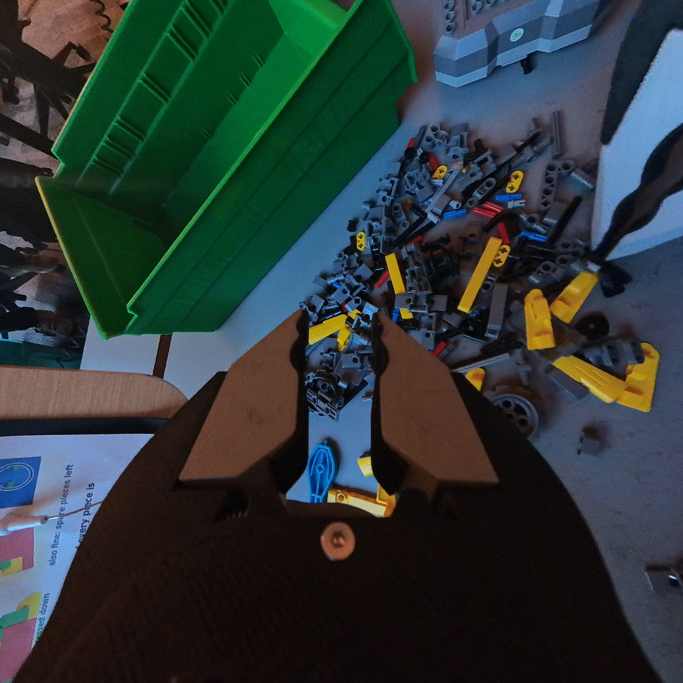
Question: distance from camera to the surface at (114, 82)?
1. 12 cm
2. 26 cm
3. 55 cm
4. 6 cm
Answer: 2

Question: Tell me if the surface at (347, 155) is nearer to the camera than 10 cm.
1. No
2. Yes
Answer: 1

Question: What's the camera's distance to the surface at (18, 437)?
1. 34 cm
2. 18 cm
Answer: 2

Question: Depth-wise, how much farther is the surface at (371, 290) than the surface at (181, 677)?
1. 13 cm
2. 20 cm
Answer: 2

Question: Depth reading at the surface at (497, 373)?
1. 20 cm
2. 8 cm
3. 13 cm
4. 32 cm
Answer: 1

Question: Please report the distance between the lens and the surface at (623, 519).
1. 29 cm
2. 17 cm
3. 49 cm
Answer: 2

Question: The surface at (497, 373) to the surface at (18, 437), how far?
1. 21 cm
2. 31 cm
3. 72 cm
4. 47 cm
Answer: 2

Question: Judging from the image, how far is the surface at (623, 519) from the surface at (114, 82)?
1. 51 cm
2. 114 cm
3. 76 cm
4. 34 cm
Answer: 1

